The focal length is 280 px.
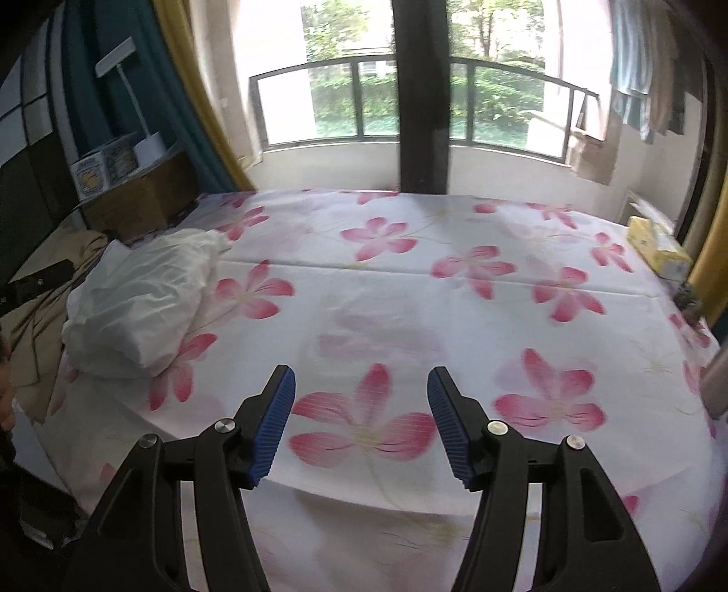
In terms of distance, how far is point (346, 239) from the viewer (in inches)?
14.41

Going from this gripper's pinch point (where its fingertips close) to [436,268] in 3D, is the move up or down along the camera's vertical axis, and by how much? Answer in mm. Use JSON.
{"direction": "up", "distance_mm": 75}

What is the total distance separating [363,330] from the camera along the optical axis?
0.255 m

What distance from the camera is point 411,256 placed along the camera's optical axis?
1.077ft

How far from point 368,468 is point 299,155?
6.699 ft

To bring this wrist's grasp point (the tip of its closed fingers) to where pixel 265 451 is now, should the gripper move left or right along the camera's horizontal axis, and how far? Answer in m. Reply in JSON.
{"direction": "left", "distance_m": 0.032}

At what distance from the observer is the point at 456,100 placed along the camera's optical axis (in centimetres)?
137.7

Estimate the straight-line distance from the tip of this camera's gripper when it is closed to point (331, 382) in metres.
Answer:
0.096

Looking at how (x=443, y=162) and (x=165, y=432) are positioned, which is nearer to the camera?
(x=165, y=432)

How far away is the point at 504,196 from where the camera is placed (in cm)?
166.1

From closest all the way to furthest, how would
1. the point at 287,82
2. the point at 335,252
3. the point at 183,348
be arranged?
1. the point at 183,348
2. the point at 335,252
3. the point at 287,82

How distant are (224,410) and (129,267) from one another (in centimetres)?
23.3

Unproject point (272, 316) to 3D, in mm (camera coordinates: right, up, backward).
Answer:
(-91, -14, -276)

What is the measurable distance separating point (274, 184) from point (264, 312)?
1.989 meters

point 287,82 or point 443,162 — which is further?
point 287,82

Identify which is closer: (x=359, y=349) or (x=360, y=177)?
(x=359, y=349)

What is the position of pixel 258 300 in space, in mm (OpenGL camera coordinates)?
(-114, 3, -294)

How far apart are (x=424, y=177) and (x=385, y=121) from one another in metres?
1.487

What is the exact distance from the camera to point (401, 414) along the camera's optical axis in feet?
0.628

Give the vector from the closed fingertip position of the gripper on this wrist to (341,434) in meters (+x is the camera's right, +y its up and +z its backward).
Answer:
(-0.016, -0.057, -0.055)

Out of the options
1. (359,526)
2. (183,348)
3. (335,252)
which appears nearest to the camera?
(359,526)

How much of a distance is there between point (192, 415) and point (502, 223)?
452 millimetres

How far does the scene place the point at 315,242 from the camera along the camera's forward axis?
1.212 feet

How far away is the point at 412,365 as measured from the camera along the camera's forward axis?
221 millimetres

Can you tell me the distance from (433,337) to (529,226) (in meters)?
0.270

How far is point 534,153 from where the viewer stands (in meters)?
1.489

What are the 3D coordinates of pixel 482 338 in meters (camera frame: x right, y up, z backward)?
(0.108, -0.032, -0.233)
